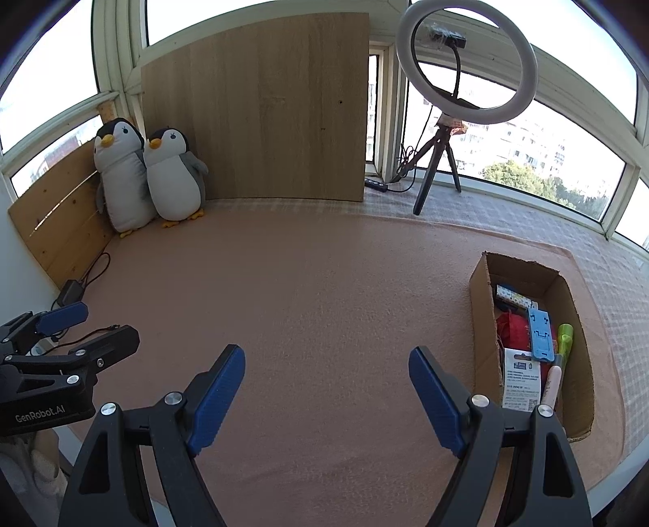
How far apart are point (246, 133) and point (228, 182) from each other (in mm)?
126

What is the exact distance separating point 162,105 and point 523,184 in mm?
997

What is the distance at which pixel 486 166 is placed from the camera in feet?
1.740

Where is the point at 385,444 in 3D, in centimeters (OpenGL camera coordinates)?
(6.2, -16.9, -21.5)

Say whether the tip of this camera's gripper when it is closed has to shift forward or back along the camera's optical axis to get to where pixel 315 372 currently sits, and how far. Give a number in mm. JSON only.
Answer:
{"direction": "forward", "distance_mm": 145}

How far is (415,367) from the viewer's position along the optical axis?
10.2 cm

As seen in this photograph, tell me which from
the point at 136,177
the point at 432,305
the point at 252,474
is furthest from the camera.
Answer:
the point at 136,177

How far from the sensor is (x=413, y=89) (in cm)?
41.4

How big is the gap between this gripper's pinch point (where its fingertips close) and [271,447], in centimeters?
17.3

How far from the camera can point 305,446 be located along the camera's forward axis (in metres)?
0.218

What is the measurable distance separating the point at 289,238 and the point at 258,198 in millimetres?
176

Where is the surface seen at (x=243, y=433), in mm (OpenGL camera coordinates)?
(-90, -165, -226)

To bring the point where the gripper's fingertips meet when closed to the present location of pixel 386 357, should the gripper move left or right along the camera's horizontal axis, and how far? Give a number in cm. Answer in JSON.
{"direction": "right", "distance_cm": 7.1}

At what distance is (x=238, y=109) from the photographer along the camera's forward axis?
1.336ft

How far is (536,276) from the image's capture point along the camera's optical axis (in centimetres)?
29.6

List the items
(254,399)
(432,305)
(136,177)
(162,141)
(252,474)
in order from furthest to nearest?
1. (136,177)
2. (162,141)
3. (432,305)
4. (254,399)
5. (252,474)

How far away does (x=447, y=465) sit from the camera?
18.9 centimetres

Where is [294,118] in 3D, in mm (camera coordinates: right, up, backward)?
(-62, 318, -413)

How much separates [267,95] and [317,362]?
0.485 meters

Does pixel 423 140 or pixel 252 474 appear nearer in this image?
pixel 252 474

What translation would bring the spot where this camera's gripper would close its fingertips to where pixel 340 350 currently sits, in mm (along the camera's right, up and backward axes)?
(16, -46, -163)

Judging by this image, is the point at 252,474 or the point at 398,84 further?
the point at 398,84

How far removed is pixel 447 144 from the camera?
1.376 feet

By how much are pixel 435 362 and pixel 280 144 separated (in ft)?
1.623

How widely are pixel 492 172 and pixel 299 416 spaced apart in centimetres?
72.9

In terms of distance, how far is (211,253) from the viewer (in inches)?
16.36

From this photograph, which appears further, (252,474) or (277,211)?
(277,211)
